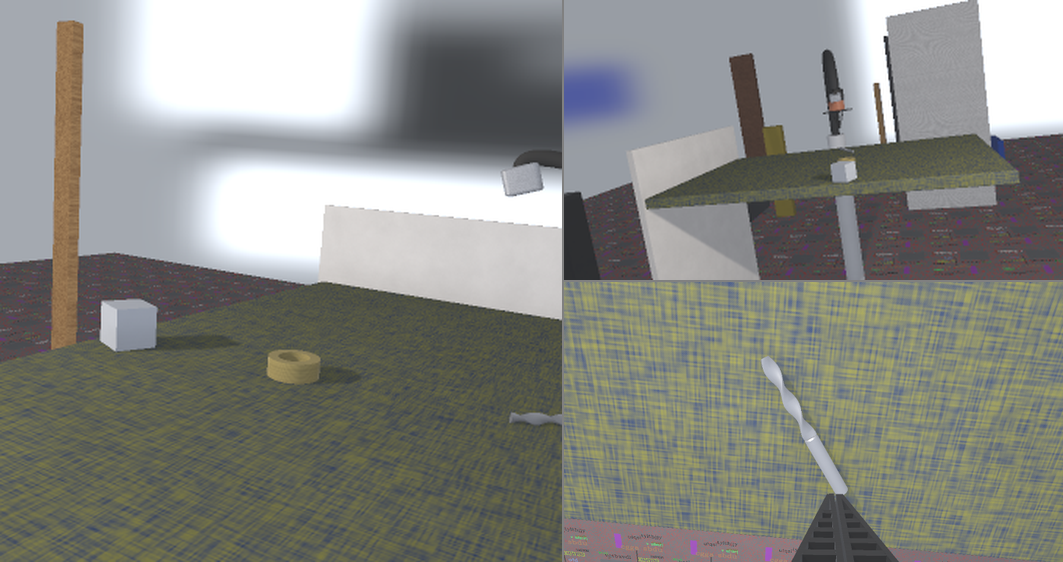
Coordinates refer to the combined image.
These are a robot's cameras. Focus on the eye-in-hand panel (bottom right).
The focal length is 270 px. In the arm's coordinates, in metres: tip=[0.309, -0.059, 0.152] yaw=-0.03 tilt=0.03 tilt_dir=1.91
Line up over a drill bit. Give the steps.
Drill bit: pixel (805, 426)
Spot straight below the gripper: (827, 430)
Offset right in the image ≈ -0.016 m
Offset up in the image ≈ 0.006 m
Image right, in the arm's axes = (cos(yaw), sin(yaw)) = (cos(-0.03), sin(-0.03)) = (1.000, -0.030)
Image up, in the arm's axes = (-sin(yaw), cos(yaw)) = (0.030, 1.000)
Move = offset right × image right + offset up × image up = -0.016 × (1.000, -0.030) + 0.006 × (0.030, 1.000) = (-0.016, 0.006) m
Target = tip + move = (0.309, -0.059) + (-0.016, 0.006) = (0.293, -0.053) m
Distance to move = √((-0.016)² + 0.006²) = 0.017 m
Lined up before moving (within 0.02 m)? 0.017 < 0.02, so yes
